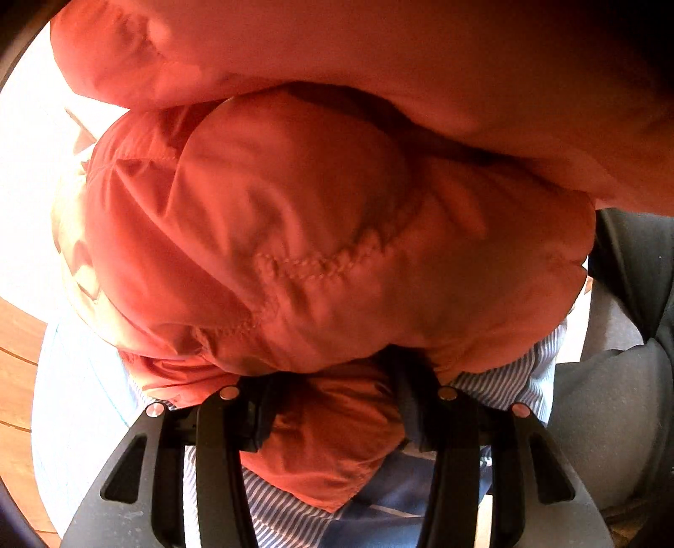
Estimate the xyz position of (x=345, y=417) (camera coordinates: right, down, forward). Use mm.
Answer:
(4, 53, 92)

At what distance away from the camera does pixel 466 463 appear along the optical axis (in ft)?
0.156

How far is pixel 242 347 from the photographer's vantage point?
0.077 m

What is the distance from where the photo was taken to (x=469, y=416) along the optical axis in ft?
0.207

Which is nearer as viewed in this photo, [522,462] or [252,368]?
[522,462]

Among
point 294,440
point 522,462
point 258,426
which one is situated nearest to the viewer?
point 522,462

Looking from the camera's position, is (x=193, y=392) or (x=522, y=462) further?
(x=193, y=392)

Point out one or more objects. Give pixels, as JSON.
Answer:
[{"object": "orange quilted puffer jacket", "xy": [295, 236]}]

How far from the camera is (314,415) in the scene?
0.308 feet

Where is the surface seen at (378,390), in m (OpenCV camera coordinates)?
(0.016, 0.042, 0.093)

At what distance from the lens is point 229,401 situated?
2.81 inches

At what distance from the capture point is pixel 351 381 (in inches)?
3.68

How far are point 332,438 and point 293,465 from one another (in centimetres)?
2.1

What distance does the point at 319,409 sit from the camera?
9.4 cm

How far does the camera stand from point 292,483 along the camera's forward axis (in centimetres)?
8.7

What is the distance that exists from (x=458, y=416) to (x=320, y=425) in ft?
0.177

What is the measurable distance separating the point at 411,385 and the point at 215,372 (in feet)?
0.253

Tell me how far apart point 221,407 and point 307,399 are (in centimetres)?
3.7
